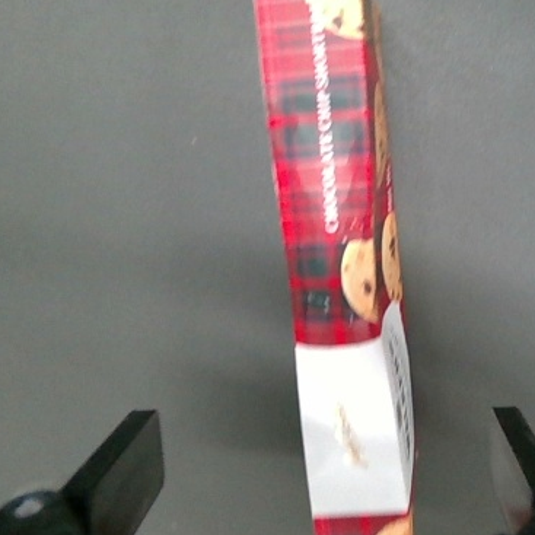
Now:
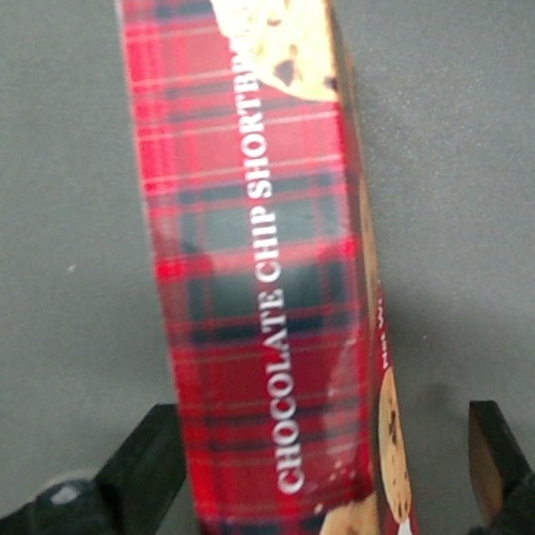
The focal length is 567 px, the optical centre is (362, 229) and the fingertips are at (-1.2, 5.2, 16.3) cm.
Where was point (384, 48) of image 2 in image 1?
[400, 1]
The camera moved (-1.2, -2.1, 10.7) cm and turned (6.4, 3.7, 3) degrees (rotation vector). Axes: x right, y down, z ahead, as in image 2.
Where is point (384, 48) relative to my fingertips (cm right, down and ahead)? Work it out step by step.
Match in image 1: (400, 1)
Lens distortion: small
With the camera's turn undone = (400, 1) rotated by (-6.4, -3.7, -3) degrees = (353, 71)
Shift in x = 353 - 384 = -31 px
Pixels from centre = 353 - 362 = -9 px
Depth = (focal length · move right - pixels from centre · move ahead) / shift = (567 · (-1.2) - (-9) · 10.7) / (-31) = (-680.4 - (-96.3)) / (-31) = -584.1 / (-31) = 18.8 cm
Right of the camera = (x - centre x) · depth / focal length = (384 - 362) · 18.8 / 567 = 0.7 cm
Down from the camera = (y - centre y) · depth / focal length = (48 - 229) · 18.8 / 567 = -6.0 cm
Offset = (right, down, depth) - fingertips = (0.7, -6.0, 18.8) - (-1.2, 5.2, 16.3) = (1.9, -11.2, 2.5) cm
Between the fingers? no
